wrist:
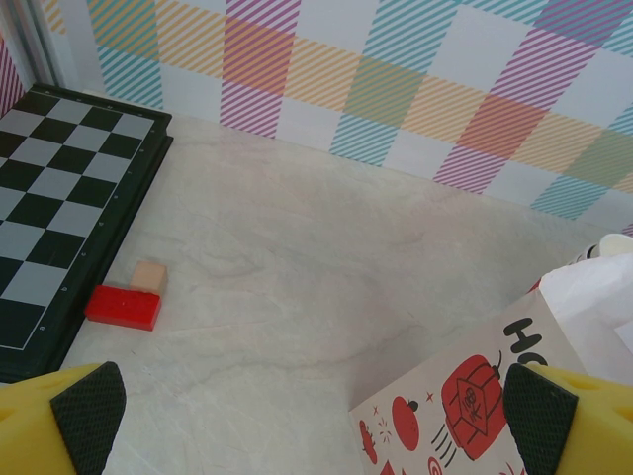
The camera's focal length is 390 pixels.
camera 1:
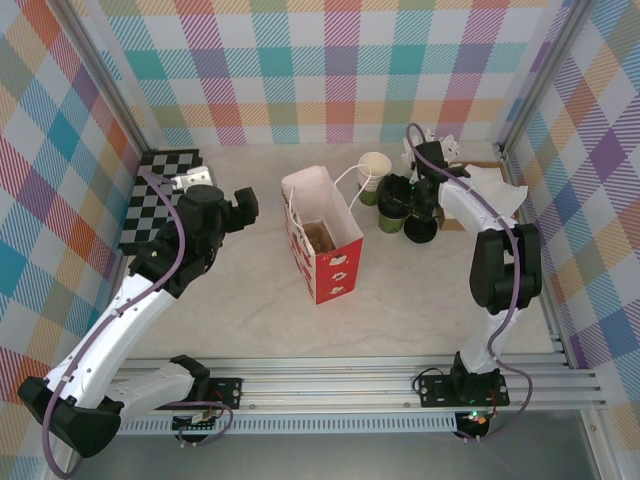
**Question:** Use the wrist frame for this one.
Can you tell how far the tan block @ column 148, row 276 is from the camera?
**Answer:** Roughly 15.5 in

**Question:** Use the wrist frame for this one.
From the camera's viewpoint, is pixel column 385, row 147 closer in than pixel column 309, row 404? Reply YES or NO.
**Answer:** NO

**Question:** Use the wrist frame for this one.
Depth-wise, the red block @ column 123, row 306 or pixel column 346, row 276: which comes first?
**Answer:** The red block @ column 123, row 306

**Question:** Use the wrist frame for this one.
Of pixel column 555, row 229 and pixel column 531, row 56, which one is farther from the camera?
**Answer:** Pixel column 555, row 229

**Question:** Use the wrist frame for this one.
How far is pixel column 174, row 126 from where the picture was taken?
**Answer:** Roughly 22.7 in

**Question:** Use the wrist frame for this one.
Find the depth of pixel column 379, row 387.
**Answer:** Roughly 16.2 in

